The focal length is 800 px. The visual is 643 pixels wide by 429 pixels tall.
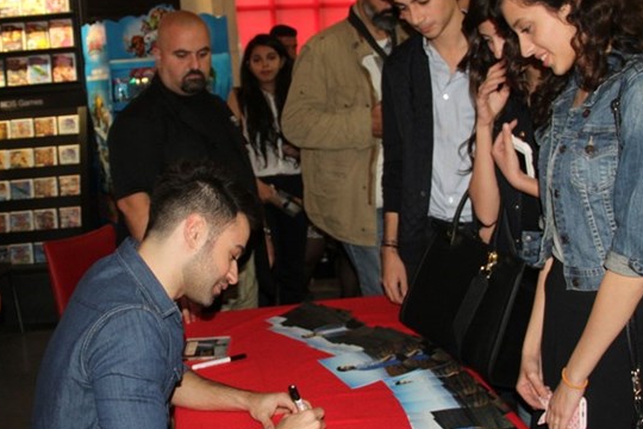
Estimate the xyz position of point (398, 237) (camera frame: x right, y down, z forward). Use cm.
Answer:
(26, 8, 271)

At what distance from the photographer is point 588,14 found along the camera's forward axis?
1556mm

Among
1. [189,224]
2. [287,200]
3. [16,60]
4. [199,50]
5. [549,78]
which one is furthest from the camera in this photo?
[16,60]

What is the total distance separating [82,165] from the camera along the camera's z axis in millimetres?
5330

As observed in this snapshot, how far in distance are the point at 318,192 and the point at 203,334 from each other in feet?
3.62

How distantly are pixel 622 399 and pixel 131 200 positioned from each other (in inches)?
68.6

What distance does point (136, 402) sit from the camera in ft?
4.28

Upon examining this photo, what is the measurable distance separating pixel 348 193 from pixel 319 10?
274 inches

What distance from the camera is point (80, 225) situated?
5384 millimetres

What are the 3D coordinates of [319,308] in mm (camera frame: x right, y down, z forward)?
(-6, 291, 2498)

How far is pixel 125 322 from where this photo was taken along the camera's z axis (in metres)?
1.35

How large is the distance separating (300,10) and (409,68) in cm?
728

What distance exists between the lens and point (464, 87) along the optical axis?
259cm

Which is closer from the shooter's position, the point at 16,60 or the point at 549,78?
the point at 549,78

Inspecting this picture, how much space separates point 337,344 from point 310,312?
0.31 metres

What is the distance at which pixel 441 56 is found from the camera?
261 centimetres

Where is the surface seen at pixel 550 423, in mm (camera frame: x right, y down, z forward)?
(470, 429, 1673)

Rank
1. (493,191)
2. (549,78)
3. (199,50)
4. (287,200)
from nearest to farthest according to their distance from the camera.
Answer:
(549,78), (493,191), (199,50), (287,200)

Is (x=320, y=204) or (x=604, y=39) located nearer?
(x=604, y=39)

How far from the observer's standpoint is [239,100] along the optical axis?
4678 millimetres

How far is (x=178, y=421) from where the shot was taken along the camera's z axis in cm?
177

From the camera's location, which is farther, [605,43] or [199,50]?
[199,50]

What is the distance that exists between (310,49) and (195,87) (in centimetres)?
58
